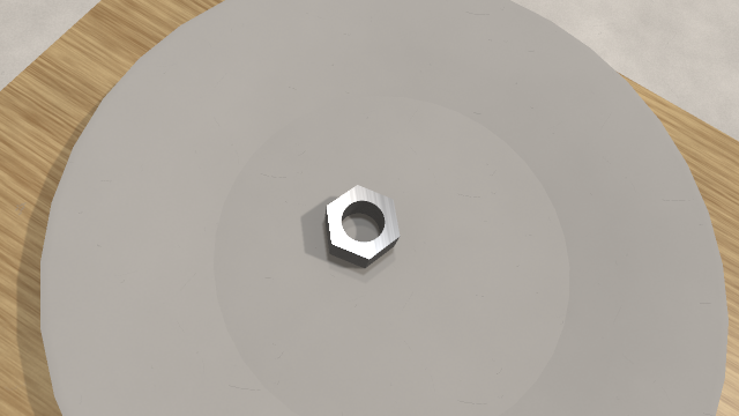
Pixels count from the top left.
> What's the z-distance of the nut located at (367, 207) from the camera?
212 mm
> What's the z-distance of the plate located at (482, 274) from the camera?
216 mm
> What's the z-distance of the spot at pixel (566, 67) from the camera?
240 mm
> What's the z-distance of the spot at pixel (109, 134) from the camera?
199 mm
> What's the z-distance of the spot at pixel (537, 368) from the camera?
206 mm
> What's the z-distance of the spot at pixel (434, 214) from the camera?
223 mm
